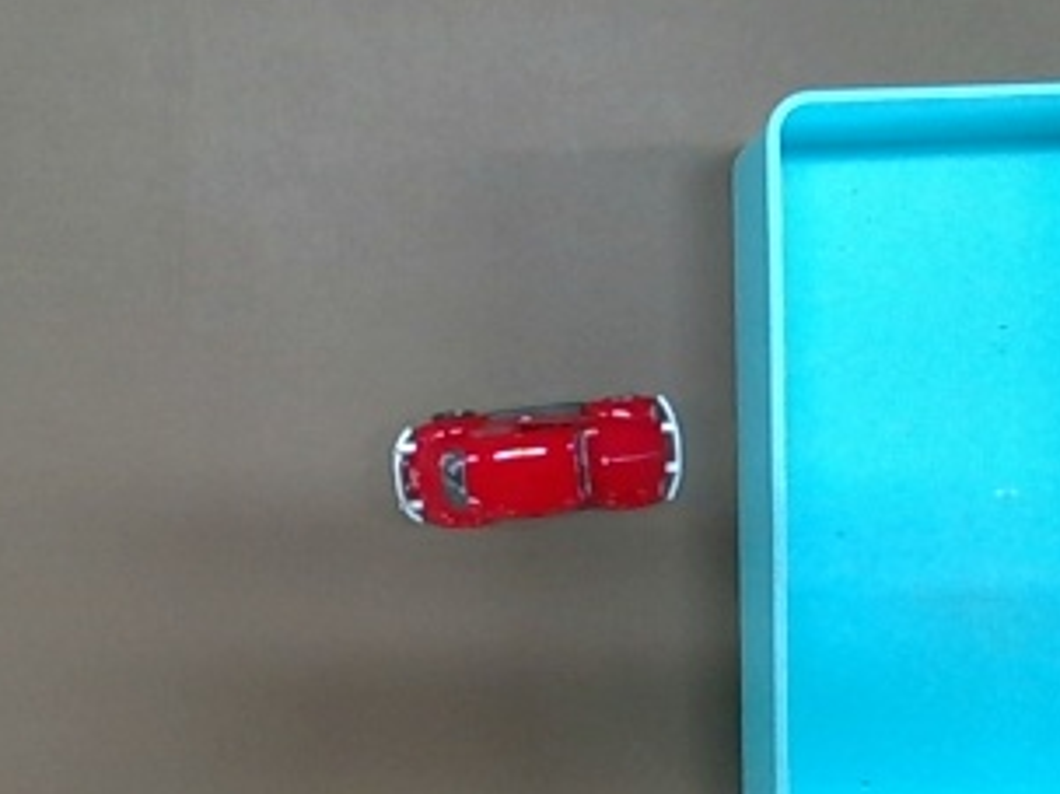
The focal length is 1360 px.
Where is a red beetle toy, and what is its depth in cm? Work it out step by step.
Location: (599, 456)
Opposite edges: (397, 477), (679, 447)
Size in pixels = sqrt((679 - 397)^2 + (477 - 447)^2) = 284 px
Physical size ≈ 11.3 cm
Distance from the camera = focal length * physical size / size in pixels = 1360 * 11.3 / 284 = 54.1 cm
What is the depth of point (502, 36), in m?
0.55
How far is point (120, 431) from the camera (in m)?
0.57
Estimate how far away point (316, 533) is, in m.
0.57
